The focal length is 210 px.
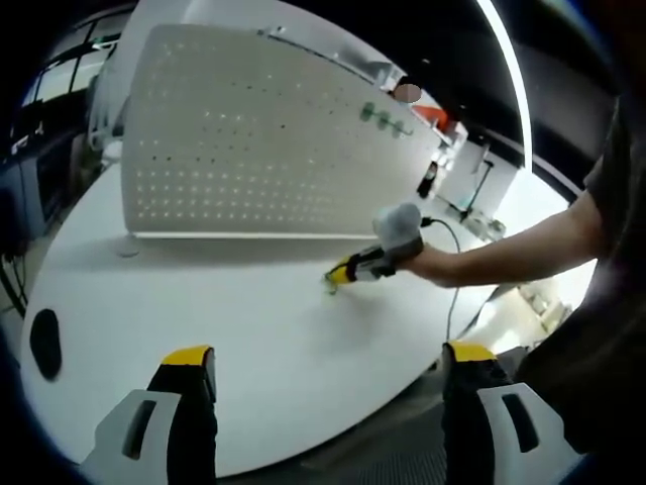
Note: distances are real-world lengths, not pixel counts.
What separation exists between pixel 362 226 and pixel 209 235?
0.396m

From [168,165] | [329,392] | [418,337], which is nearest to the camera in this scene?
[329,392]

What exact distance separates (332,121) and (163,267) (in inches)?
15.37

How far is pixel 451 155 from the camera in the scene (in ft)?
12.969

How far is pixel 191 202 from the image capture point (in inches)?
12.49

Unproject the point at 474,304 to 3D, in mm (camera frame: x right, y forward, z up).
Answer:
(479, 554, -184)

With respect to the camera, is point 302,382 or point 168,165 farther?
point 168,165

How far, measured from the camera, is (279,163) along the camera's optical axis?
35.8 cm

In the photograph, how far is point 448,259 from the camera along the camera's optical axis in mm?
282

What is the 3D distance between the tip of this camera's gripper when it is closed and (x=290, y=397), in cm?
15.5

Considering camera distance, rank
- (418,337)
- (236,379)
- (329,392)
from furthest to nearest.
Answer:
(418,337) > (329,392) > (236,379)

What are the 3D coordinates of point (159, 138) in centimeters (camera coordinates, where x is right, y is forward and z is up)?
(-25.3, 22.1, 16.5)

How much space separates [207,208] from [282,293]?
20.4 cm

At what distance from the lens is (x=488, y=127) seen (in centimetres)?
304.4

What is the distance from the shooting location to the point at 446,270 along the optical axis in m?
0.279

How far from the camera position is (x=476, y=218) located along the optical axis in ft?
9.357

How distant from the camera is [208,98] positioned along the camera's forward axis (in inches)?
8.83

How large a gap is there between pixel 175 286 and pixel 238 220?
0.181 meters

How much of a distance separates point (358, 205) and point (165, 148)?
446mm

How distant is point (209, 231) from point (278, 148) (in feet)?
0.671

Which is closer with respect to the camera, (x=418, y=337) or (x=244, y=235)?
(x=418, y=337)

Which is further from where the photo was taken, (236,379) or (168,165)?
(168,165)

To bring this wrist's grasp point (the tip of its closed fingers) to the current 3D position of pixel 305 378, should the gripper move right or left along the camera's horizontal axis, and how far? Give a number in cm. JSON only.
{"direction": "left", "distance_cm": 2.4}

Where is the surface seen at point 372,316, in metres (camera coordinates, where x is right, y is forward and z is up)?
(0.085, 0.372, -0.126)

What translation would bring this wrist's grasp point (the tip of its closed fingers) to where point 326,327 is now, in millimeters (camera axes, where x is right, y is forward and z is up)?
(3, 192, -74)

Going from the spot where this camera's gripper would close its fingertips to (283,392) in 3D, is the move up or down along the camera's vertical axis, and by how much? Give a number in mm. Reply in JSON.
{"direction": "down", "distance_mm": 120}

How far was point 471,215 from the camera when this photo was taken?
2849mm
